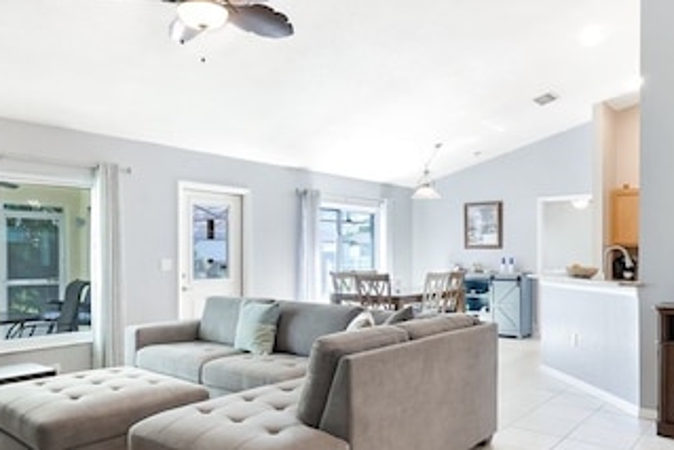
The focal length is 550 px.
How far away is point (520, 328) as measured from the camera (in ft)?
24.4

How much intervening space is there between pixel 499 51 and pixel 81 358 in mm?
4559

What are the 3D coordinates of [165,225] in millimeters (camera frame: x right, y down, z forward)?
(-1710, 23, 5595)

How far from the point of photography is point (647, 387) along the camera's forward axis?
382 centimetres

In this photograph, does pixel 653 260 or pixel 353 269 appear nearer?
pixel 653 260

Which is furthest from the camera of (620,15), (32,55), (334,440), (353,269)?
(353,269)

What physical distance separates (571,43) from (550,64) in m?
0.37

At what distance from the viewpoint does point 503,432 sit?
3.61m

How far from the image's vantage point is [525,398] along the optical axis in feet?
14.5

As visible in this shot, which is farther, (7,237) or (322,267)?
(322,267)

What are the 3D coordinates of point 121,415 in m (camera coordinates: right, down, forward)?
(-1.12, 1.00, 2.84)

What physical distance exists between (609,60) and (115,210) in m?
4.83

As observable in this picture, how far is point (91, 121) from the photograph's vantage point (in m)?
4.89

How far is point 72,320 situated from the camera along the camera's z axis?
503 cm

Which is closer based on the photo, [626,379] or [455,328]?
[455,328]

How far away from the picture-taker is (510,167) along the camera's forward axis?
816cm

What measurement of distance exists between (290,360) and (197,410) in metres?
1.45

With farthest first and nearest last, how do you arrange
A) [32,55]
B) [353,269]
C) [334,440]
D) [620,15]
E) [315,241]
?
[353,269], [315,241], [620,15], [32,55], [334,440]

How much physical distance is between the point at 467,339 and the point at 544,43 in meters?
2.95

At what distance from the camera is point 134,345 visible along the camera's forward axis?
4.57 meters

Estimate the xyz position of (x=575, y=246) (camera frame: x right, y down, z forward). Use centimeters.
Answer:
(337, 32, 771)

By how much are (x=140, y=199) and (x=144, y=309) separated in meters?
1.07

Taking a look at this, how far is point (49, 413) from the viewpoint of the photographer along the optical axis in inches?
106
